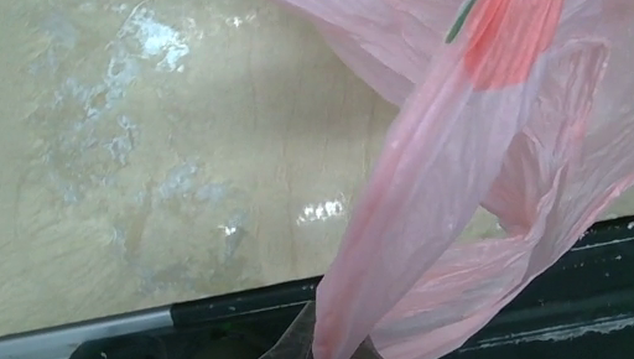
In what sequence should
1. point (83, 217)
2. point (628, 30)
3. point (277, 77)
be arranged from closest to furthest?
point (628, 30) < point (277, 77) < point (83, 217)

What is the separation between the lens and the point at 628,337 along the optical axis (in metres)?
0.303

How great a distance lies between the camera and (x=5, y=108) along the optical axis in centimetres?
30.4

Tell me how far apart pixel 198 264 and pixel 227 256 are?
0.059 feet

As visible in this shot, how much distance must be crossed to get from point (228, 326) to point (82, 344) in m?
0.094

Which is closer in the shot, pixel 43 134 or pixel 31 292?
pixel 43 134

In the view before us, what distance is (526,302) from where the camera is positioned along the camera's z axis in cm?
30.5

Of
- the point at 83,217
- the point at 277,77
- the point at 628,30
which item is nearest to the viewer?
the point at 628,30

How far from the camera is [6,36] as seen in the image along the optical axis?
0.294 meters

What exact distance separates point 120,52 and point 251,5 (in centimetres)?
7.3

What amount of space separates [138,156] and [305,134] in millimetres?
94

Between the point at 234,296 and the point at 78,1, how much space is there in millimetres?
178

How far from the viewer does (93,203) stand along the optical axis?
315 mm

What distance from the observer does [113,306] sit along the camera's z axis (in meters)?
0.332

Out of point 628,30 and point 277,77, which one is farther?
point 277,77

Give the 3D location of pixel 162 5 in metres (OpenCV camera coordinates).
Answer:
(-0.077, -0.087, 0.284)

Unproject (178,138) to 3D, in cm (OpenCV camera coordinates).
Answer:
(-7.5, -2.2, 30.1)

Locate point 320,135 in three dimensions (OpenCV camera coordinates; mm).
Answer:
(2, -23, 295)

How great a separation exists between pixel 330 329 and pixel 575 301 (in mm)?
241

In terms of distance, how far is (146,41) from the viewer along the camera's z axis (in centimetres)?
28.9

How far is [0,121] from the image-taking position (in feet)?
1.005

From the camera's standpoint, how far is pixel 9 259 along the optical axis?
1.077ft
